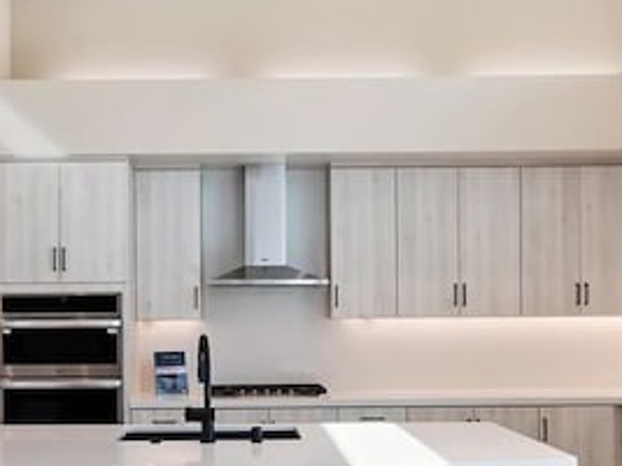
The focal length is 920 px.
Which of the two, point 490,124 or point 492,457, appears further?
point 490,124

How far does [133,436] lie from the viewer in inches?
133

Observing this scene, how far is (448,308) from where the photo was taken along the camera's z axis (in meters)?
5.72

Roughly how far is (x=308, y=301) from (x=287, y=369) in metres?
0.46

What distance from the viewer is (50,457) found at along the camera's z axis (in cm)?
289

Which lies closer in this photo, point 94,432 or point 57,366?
point 94,432

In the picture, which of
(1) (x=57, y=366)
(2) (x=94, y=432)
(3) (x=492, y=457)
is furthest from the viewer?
(1) (x=57, y=366)

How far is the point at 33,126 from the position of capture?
523 cm

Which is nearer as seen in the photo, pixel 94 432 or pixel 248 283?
pixel 94 432

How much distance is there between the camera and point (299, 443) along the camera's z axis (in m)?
3.22

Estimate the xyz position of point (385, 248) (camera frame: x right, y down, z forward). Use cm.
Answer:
(45, 10, 574)

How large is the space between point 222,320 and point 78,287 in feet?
3.49

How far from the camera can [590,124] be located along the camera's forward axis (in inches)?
217

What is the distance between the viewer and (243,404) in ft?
17.1

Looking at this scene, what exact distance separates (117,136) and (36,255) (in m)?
0.84

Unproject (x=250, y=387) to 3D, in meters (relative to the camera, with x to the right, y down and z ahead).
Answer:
(-0.38, 0.97, 5.66)

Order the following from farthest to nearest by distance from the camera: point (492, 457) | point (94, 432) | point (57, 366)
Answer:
point (57, 366) > point (94, 432) > point (492, 457)

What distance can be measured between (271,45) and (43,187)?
1724mm

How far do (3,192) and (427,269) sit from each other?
259cm

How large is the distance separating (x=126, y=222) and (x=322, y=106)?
52.1 inches

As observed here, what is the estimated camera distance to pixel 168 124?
5.33 m

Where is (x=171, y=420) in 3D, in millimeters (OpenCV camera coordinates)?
(-813, 1089, 5207)

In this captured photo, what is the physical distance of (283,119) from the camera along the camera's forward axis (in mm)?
5385
